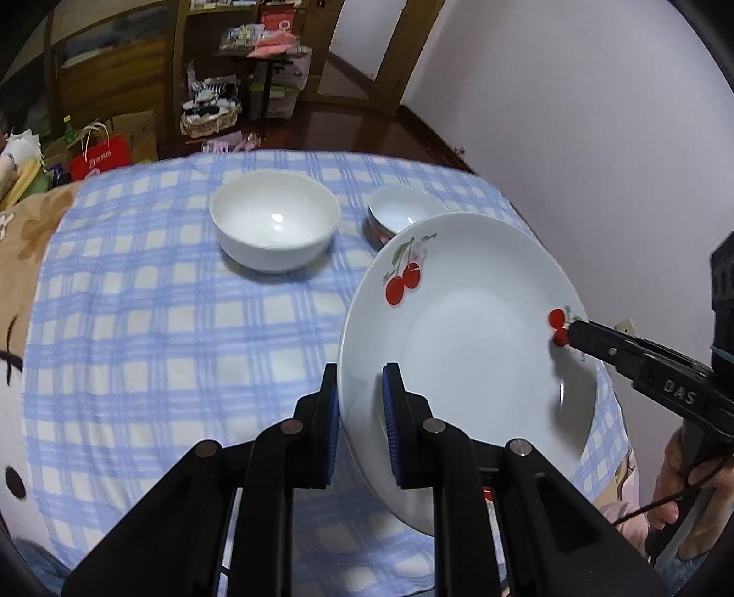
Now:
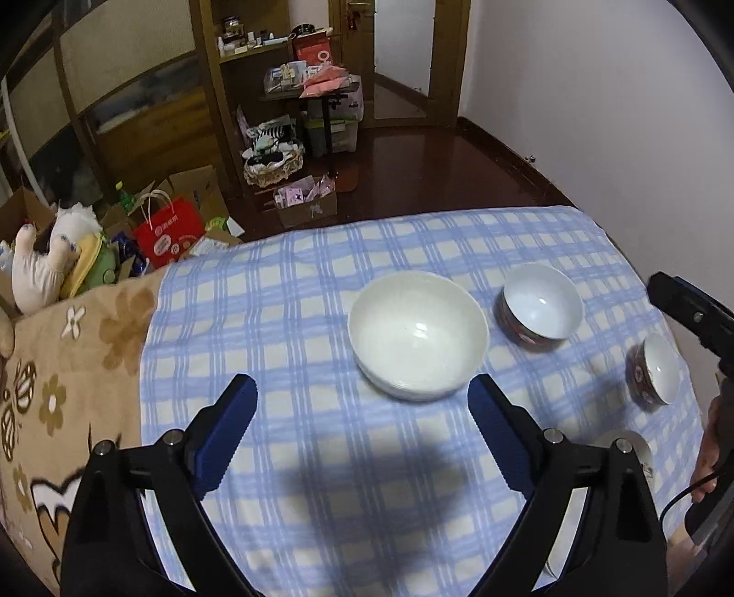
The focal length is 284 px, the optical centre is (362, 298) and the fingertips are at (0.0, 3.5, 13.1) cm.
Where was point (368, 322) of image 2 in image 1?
[234, 204]
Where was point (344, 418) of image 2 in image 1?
[197, 289]
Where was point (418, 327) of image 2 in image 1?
[281, 220]
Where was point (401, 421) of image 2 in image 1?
[248, 296]
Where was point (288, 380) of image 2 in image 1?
[159, 258]
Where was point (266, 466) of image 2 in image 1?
[122, 332]
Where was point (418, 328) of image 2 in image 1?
[281, 221]
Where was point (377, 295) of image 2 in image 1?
[246, 186]
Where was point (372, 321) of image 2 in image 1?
[239, 209]
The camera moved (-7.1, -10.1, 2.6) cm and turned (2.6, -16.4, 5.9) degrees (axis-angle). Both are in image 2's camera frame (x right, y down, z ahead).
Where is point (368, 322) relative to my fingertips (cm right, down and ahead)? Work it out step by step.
Same point in image 1: (234, 204)
Lens distortion: too large to triangulate
Estimated depth ≈ 28.2 cm
Right of the camera = (x − centre x) × depth / focal length = (368 − 362) × 28.2 / 284 = 0.6 cm
Down from the camera = (y − centre y) × depth / focal length = (322 − 298) × 28.2 / 284 = 2.4 cm
From the fingertips = (right, down, depth) − fingertips = (0.6, 2.4, 28.2) − (0.0, 3.5, 13.1) = (0.6, -1.1, 15.1) cm
Between the fingers? no
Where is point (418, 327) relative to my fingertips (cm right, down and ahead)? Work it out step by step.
Same point in image 1: (281, 220)
Lens distortion: small
Without the rotation = (281, 220) rotated by (-2.6, 16.4, -5.9) degrees = (358, 241)
Parallax in y = 241 − 327 = -86 px
Pixels from centre = 241 − 298 = -57 px
Depth = (focal length × move down − pixels from centre × move ahead) / parallax = (284 × (-10.1) − (-57) × 2.6) / (-86) = (-2868.4 − (-148.2)) / (-86) = -2720.2 / (-86) = 31.6 cm
Right of the camera = (x − centre x) × depth / focal length = (418 − 362) × 31.6 / 284 = 6.2 cm
Down from the camera = (y − centre y) × depth / focal length = (327 − 298) × 31.6 / 284 = 3.2 cm
From the fingertips = (right, down, depth) − fingertips = (6.2, 3.2, 31.6) − (0.0, 3.5, 13.1) = (6.2, -0.3, 18.5) cm
Between the fingers? no
